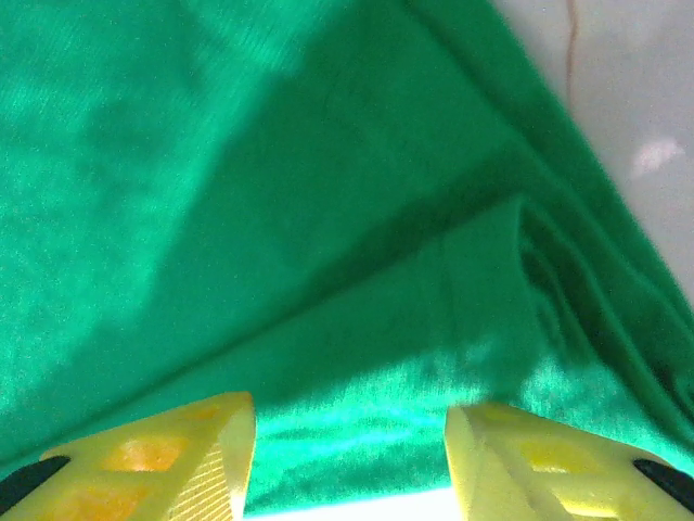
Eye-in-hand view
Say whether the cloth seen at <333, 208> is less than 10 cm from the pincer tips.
Yes

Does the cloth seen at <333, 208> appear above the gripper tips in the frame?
Yes

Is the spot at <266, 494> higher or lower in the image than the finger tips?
Lower

